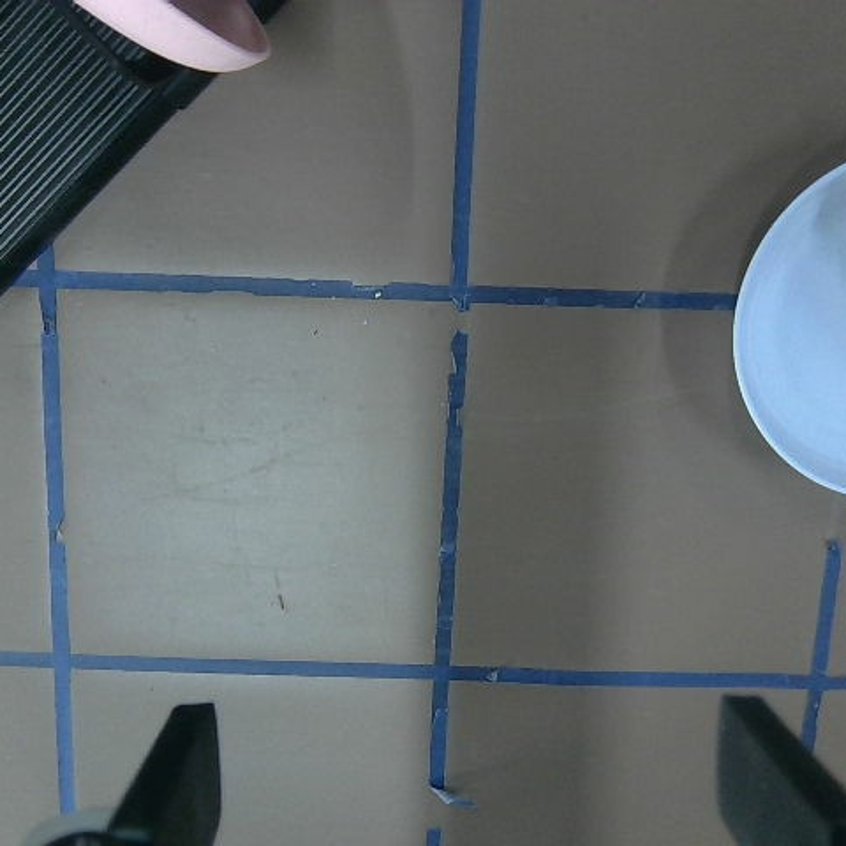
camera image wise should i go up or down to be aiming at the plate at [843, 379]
Up.
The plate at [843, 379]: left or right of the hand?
Right.
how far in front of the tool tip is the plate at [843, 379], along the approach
331 mm.
